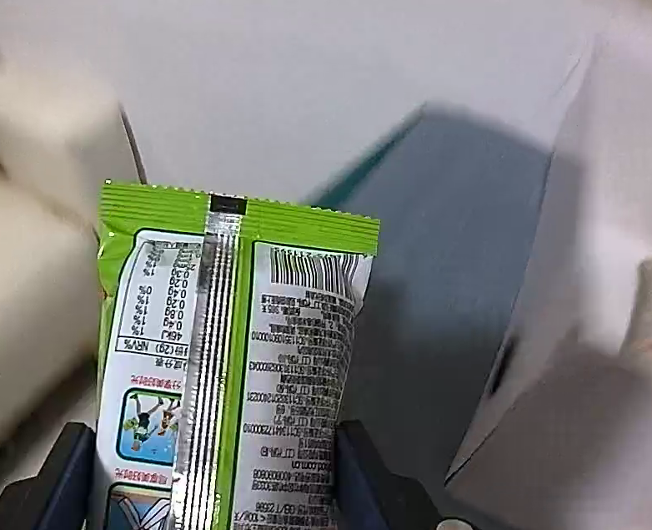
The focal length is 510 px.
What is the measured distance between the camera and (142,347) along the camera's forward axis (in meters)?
0.116

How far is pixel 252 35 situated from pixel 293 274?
352mm

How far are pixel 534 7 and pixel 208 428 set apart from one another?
31.2 cm

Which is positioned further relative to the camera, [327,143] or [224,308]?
[327,143]

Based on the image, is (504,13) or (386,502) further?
(504,13)

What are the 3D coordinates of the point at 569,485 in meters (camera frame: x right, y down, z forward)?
(0.080, 0.065, 0.138)

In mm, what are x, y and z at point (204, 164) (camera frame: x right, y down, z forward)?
(-140, -121, 588)

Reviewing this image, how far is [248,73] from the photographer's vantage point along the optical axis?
1.485 ft

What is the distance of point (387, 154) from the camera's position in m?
0.331

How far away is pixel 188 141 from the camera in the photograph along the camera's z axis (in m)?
0.576

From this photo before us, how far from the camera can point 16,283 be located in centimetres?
57.6

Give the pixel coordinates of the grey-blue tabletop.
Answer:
(452,226)

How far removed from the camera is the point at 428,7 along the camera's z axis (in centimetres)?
32.2

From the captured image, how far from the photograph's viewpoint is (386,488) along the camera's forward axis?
0.091m

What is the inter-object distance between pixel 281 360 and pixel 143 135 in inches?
22.42

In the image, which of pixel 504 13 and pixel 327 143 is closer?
pixel 504 13

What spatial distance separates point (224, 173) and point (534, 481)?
500 mm

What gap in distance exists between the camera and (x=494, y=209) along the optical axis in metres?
0.297
